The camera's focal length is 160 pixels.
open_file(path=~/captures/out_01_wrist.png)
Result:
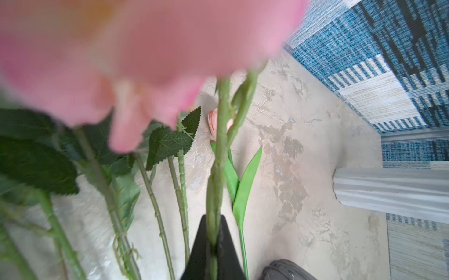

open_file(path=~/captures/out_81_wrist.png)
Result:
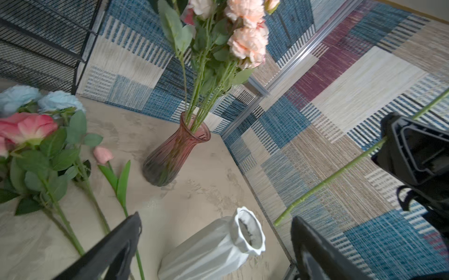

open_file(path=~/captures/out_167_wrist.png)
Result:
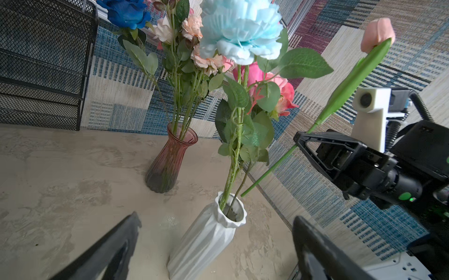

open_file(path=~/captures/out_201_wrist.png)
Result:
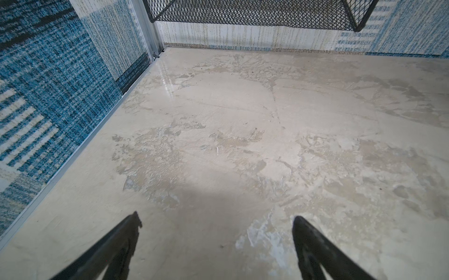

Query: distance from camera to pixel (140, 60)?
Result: Around 15 inches.
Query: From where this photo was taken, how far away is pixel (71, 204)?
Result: Somewhere near 7 inches.
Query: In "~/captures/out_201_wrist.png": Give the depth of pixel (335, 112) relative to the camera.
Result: I'd estimate 9 inches.
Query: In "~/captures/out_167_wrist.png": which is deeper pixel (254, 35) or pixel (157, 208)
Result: Looks like pixel (157, 208).
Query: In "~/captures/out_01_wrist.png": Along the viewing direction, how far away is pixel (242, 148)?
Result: Approximately 10 inches.
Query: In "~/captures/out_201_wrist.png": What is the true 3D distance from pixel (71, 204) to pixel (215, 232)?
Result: It's about 6 inches.
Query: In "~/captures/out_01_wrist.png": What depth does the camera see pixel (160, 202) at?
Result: About 7 inches from the camera.
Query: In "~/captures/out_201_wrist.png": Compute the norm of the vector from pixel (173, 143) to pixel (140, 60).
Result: Approximately 11 inches.
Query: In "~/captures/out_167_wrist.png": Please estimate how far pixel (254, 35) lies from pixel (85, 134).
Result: Close to 26 inches.
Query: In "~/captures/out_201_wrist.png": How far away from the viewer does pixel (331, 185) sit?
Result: Roughly 7 inches from the viewpoint.
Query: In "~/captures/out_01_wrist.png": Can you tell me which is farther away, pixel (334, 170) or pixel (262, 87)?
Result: Pixel (334, 170) is farther.
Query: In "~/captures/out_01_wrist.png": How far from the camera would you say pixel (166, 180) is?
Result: Close to 7 inches.
